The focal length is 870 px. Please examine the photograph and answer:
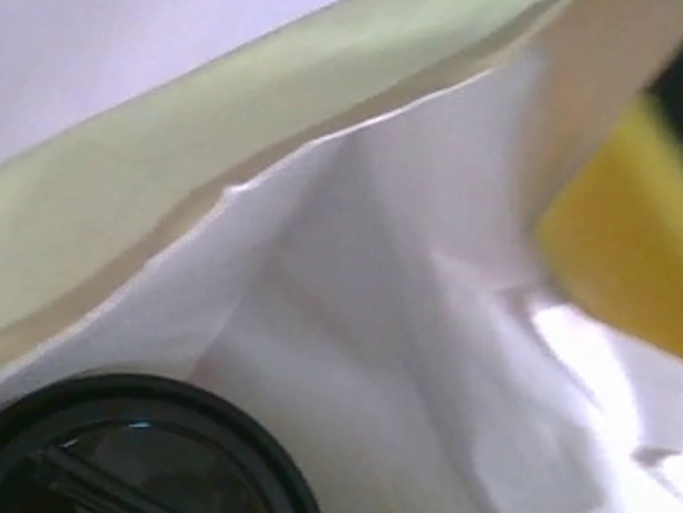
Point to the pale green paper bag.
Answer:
(3, 277)

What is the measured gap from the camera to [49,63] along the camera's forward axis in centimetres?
33.9

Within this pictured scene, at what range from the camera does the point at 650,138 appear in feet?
0.289

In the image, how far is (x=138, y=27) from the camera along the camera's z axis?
35.9cm

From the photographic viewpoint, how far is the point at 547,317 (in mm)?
131
